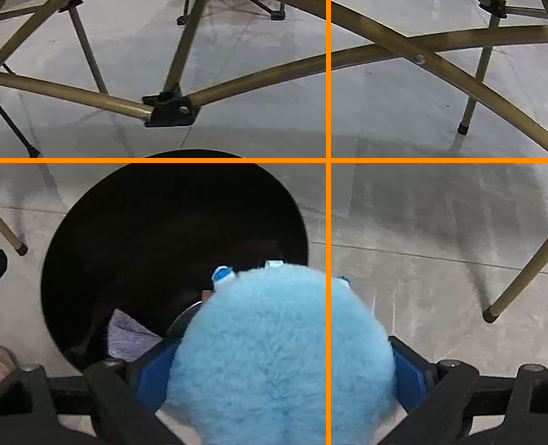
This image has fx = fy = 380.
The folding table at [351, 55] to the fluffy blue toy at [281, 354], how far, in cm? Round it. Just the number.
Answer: 22
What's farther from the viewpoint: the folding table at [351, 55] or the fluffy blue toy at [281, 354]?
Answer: folding table
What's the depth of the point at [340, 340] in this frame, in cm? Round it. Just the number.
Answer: 11
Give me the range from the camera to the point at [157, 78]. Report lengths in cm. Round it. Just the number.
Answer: 92
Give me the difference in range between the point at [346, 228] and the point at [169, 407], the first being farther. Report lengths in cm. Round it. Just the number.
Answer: 50
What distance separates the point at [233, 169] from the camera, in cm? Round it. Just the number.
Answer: 34
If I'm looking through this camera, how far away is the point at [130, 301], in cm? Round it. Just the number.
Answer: 41
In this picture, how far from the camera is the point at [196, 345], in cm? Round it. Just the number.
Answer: 11
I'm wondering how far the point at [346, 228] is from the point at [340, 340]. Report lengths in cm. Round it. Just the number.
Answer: 51
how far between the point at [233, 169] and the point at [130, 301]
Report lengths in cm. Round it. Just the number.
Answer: 20
